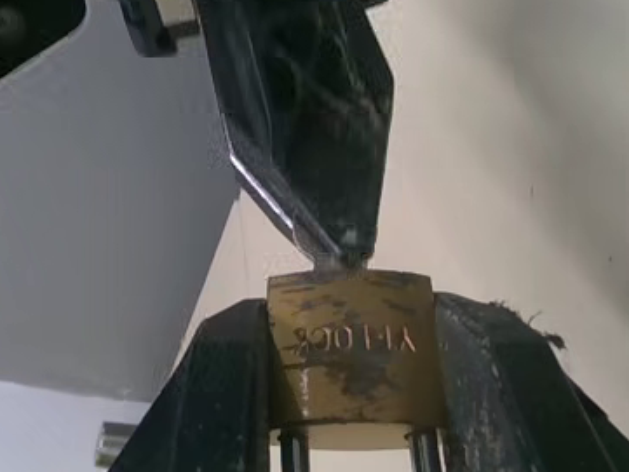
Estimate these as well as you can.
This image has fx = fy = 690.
What's farther from the viewpoint: point (x=324, y=188) or point (x=619, y=274)?
Point (x=619, y=274) is the farther one.
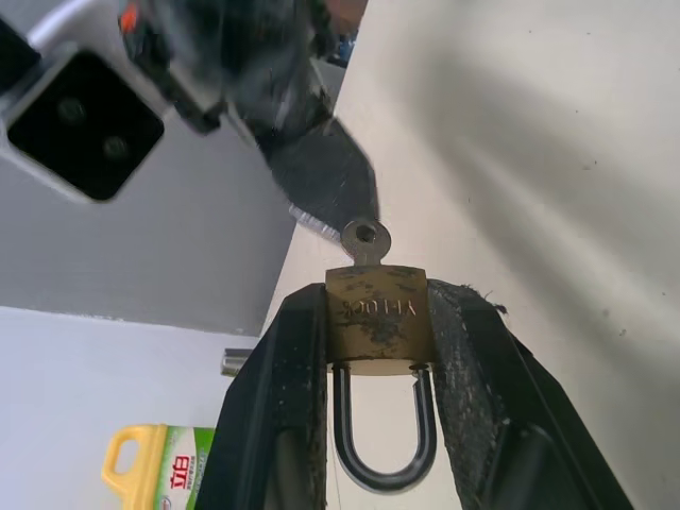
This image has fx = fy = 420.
What's farther from the viewpoint: the small brass padlock at (x=376, y=318) or the thin silvery key at (x=363, y=239)?
The thin silvery key is the farther one.
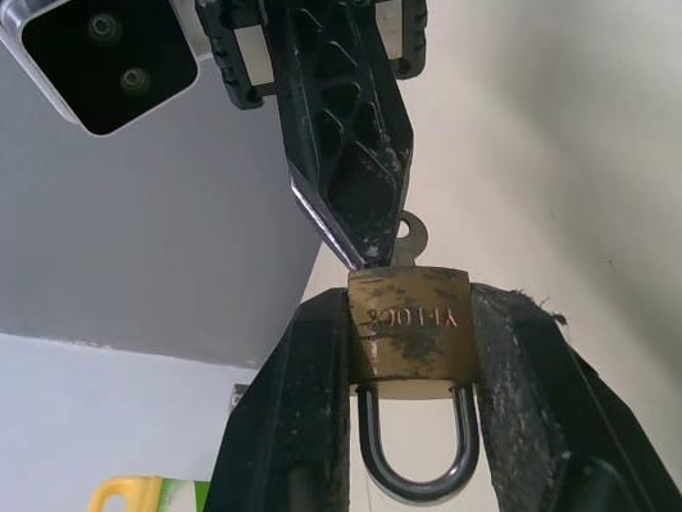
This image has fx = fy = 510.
What's farther from the viewpoint: the brass padlock at (x=410, y=335) or point (x=146, y=492)?
Point (x=146, y=492) is the farther one.
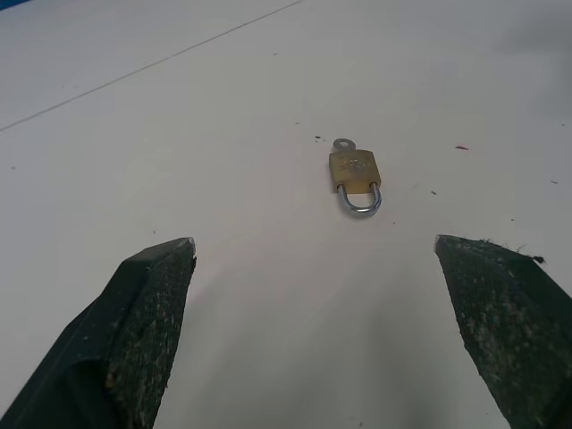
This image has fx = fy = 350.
What's farther from the viewpoint: point (x=410, y=404) or point (x=325, y=126)?
Point (x=325, y=126) is the farther one.
